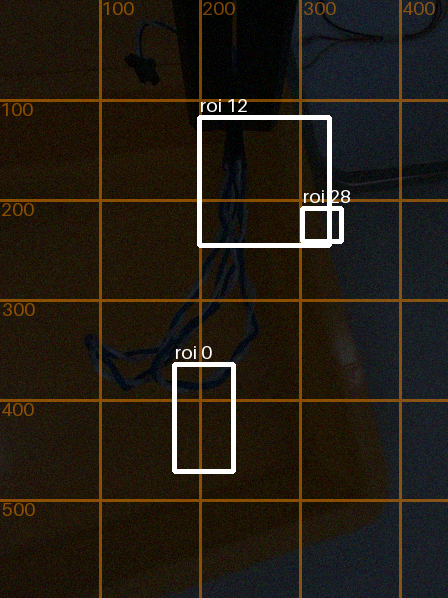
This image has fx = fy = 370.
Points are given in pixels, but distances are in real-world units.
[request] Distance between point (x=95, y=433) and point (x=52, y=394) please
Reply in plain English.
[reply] The estimated distance from point (x=52, y=394) to point (x=95, y=433) is 4.0 cm.
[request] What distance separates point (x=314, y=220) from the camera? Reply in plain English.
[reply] Point (x=314, y=220) sits 23.8 cm from the camera.
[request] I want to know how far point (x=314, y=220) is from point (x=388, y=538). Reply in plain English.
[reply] Between point (x=314, y=220) and point (x=388, y=538), the distance is 25.0 cm.
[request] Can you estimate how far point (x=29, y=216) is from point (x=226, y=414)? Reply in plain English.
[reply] Between point (x=226, y=414) and point (x=29, y=216), the distance is 20.6 cm.
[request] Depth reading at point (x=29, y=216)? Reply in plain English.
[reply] The photo places point (x=29, y=216) at a depth of 26.9 cm.
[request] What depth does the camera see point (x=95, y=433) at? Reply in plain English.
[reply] Point (x=95, y=433) is at a depth of 25.6 cm.
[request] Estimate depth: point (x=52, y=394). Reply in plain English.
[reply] The z-distance from the camera to point (x=52, y=394) is 25.5 cm.
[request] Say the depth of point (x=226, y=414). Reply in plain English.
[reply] Seen from the camera, point (x=226, y=414) lies at a depth of 27.4 cm.
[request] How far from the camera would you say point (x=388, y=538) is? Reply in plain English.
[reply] The distance from the camera to point (x=388, y=538) is 28.3 cm.
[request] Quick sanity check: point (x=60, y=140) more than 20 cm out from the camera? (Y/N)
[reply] Y
